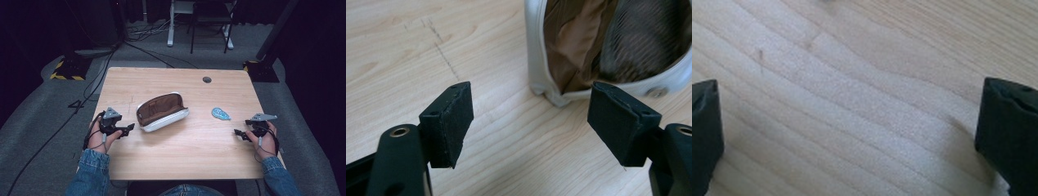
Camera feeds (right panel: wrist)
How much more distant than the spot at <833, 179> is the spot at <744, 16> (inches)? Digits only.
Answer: 0.8
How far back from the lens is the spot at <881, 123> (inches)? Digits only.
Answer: 4.3
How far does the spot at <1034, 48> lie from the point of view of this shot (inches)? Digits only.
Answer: 5.1
